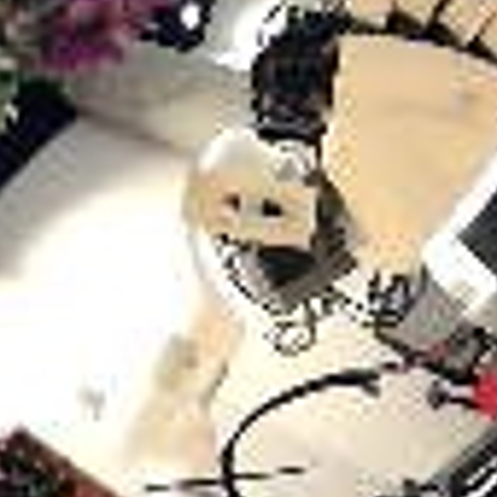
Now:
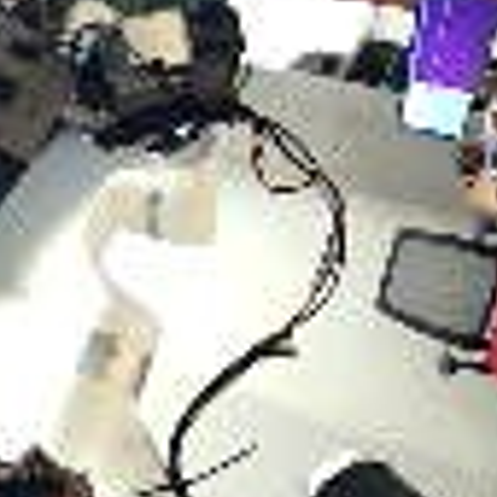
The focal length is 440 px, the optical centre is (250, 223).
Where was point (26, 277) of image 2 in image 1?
[24, 260]
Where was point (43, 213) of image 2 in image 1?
[45, 201]
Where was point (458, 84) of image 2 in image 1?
hidden
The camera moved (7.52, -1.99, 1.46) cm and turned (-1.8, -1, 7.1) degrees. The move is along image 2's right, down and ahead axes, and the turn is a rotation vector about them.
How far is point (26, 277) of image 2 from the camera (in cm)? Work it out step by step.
Same point in image 1: (24, 260)
Lens distortion: too large to triangulate
Estimated depth: about 258.6 cm
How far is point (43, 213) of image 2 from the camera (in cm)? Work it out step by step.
Same point in image 1: (45, 201)
Lens distortion: too large to triangulate
Estimated depth: about 293.7 cm
